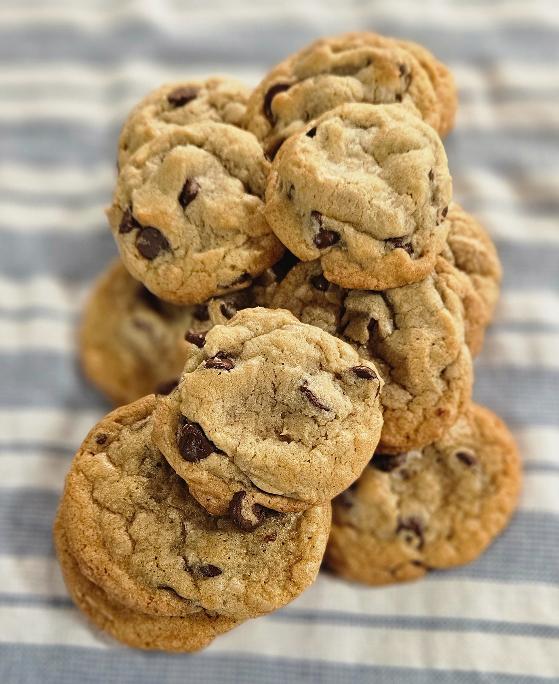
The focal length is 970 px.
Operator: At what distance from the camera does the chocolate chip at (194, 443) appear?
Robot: Somewhere near 25.7cm.
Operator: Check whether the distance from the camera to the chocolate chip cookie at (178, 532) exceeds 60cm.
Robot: no
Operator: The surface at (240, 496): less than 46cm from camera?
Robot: yes
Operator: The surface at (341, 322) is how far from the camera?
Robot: Roughly 28.8cm from the viewpoint.
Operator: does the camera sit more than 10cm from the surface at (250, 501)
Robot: yes
